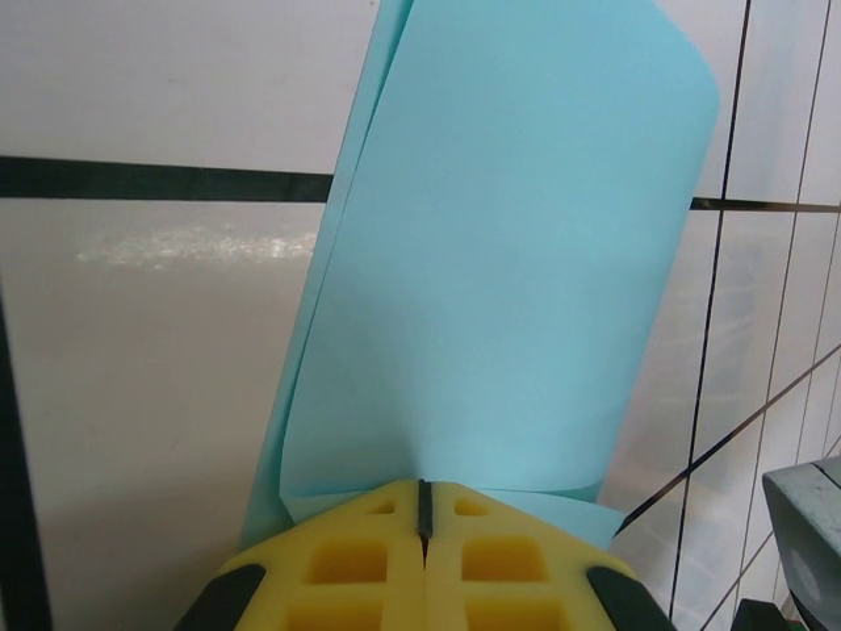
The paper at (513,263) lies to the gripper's right.
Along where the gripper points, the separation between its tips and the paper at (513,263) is 1.2 inches.
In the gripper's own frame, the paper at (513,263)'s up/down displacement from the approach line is 1.4 inches up.
